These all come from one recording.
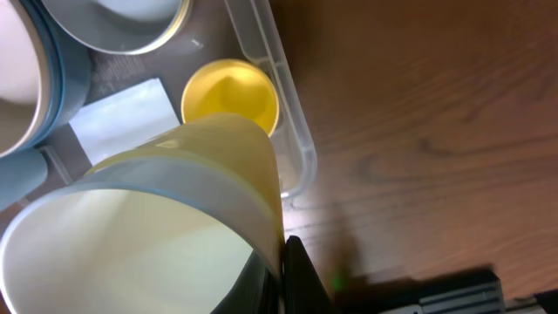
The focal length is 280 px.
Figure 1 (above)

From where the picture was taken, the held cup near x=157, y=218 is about 13.5 cm away.
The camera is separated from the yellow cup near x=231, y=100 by 29.7 cm.
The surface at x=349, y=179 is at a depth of 33.9 cm.
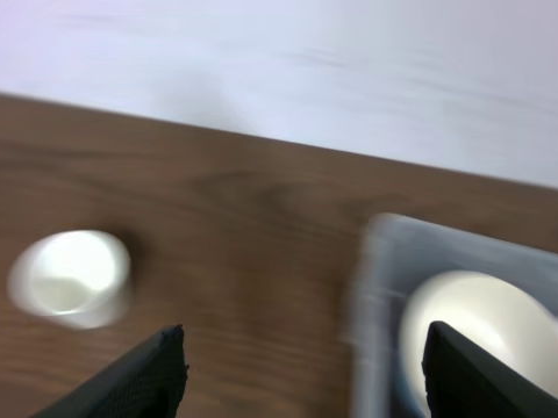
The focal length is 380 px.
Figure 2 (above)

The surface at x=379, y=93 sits 47.1 cm from the camera.
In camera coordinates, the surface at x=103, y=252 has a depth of 35.6 cm.
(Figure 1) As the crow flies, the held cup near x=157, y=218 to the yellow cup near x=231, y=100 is 18.5 cm.
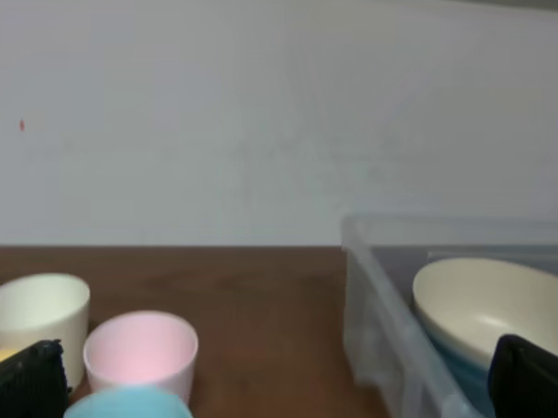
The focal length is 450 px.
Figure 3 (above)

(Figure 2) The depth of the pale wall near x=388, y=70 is 44.1 cm.
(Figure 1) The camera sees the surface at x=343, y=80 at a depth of 30.2 cm.
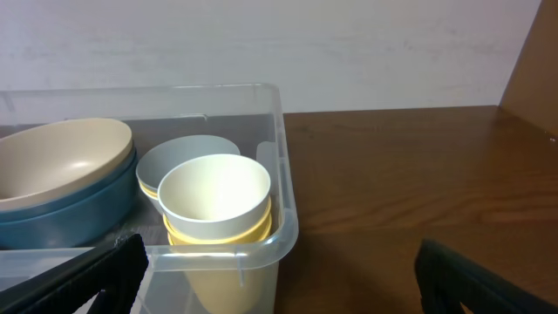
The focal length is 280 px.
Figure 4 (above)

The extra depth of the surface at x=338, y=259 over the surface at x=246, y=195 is 7.5 cm.
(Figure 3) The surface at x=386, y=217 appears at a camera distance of 42.9 cm.
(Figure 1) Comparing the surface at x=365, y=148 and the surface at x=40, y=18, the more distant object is the surface at x=365, y=148.
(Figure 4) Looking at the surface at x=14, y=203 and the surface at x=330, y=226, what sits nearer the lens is the surface at x=14, y=203.
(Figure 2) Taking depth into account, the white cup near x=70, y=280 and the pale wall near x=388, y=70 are 40.4 cm apart.
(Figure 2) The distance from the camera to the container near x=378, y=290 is 30.9 cm.
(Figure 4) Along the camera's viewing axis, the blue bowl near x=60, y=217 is 26.4 cm out.
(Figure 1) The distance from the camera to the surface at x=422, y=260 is 37.0 cm.
